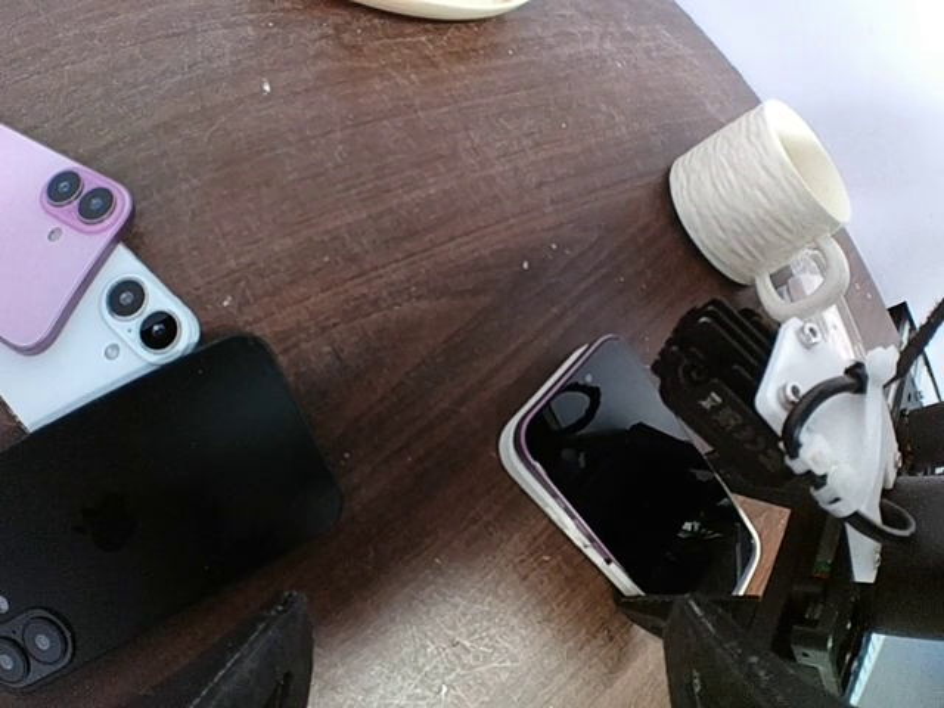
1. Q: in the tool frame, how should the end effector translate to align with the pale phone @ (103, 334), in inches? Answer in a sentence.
Relative to where the gripper currently aims, the pale phone @ (103, 334) lies 5.1 inches left and 1.7 inches up.
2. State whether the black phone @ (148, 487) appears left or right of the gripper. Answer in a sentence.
To reach the black phone @ (148, 487), the hand has to go left.
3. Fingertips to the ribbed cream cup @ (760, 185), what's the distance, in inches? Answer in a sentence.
Right now, the ribbed cream cup @ (760, 185) is 10.2 inches from the gripper tips.
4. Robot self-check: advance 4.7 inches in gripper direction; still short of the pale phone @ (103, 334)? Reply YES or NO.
NO
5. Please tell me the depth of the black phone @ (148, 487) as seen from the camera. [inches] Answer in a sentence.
In this image, the depth of the black phone @ (148, 487) is roughly 4.9 inches.
